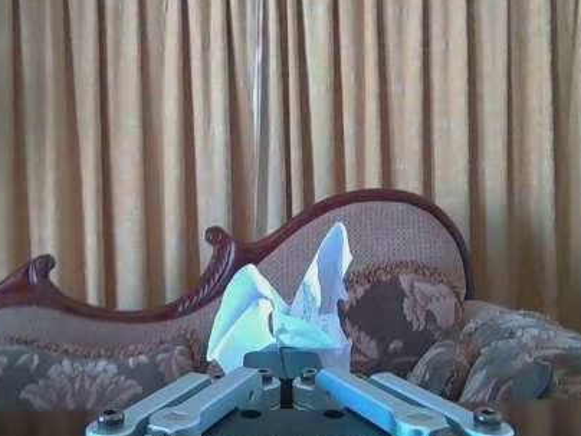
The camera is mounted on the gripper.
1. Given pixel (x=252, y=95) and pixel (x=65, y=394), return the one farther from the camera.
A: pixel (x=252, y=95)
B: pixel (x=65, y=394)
A
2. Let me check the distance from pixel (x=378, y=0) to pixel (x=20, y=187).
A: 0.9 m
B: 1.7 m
B
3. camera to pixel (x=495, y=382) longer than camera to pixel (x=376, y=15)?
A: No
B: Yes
A
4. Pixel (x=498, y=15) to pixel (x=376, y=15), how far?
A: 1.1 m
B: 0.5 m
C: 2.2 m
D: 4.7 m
B
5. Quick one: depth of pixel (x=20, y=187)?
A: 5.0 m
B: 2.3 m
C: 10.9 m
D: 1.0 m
B
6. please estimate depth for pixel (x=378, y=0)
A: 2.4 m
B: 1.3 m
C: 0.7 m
A
